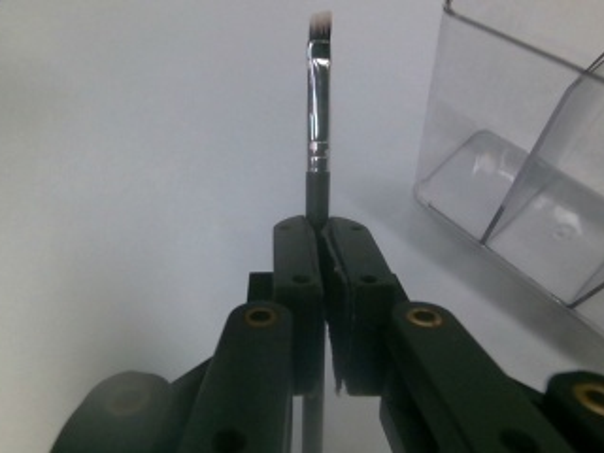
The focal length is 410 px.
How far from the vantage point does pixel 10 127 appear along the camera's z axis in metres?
0.271

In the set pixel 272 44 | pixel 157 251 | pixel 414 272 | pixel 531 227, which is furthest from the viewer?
pixel 272 44

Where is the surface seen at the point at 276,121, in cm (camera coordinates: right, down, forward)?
(-1.5, -6.2, 24.2)

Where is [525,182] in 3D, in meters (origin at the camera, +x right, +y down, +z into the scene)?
(0.075, -0.015, 0.142)

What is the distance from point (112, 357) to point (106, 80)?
0.643 ft

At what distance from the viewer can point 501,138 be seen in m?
0.138

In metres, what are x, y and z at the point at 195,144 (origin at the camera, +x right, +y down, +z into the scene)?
(-0.064, -0.049, 0.242)

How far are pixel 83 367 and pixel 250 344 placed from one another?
0.163 metres

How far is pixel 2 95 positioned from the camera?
0.289m

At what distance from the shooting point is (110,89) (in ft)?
0.902

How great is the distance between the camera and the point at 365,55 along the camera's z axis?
10.14 inches

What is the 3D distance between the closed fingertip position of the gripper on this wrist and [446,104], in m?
0.078

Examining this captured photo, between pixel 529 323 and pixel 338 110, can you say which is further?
pixel 338 110

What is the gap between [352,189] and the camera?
0.698 feet

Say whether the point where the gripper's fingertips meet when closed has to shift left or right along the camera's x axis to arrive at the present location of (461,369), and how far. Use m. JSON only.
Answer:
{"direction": "right", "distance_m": 0.020}

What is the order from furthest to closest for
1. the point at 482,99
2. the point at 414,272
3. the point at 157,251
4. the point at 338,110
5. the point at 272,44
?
the point at 272,44 → the point at 338,110 → the point at 157,251 → the point at 414,272 → the point at 482,99

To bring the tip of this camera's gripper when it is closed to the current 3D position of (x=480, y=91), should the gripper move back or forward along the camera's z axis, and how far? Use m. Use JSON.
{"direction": "forward", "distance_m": 0.018}

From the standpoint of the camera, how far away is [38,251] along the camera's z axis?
0.220 meters

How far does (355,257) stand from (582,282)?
4.49 inches

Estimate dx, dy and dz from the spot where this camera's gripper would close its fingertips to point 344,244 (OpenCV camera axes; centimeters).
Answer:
(0.6, -0.4, -2.2)

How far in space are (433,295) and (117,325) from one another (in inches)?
5.83

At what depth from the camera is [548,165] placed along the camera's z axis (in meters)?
0.129

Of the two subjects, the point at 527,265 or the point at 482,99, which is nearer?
the point at 482,99

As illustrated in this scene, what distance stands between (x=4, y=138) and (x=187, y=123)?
133mm

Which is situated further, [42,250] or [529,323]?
[42,250]

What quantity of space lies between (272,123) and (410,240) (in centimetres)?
10.6

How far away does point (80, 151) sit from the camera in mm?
251
